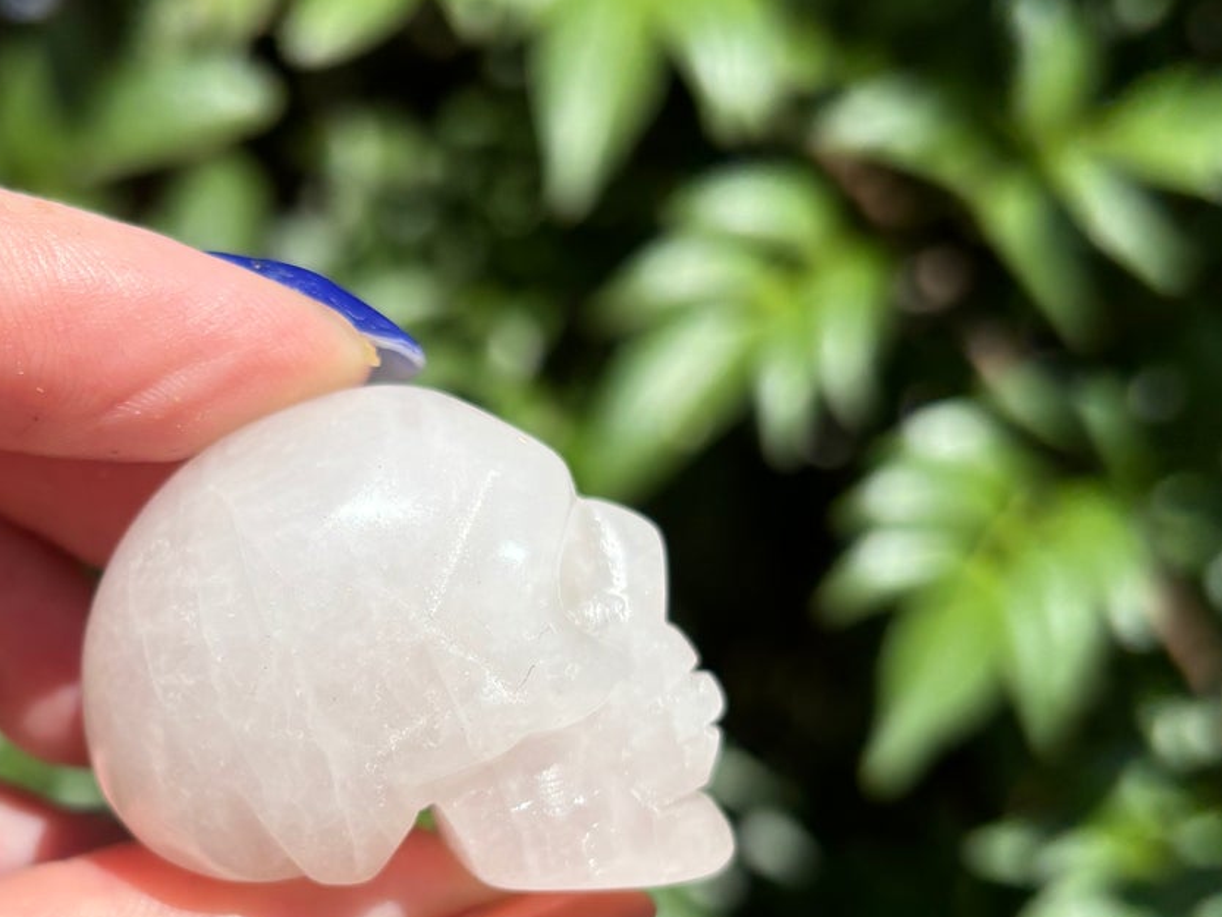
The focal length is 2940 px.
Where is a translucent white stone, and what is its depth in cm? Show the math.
Location: (398, 658)
Edges: (99, 596), (715, 731)
Size in pixels = √((715 - 99)² + (731 - 596)²) = 631 px
True size ≈ 4.0 cm
Distance from the camera = focal length × true size / size in pixels = 2940 × 4.0 / 631 = 18.6 cm
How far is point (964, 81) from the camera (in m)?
0.226
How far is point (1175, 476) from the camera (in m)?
0.231
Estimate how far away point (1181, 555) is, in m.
0.230
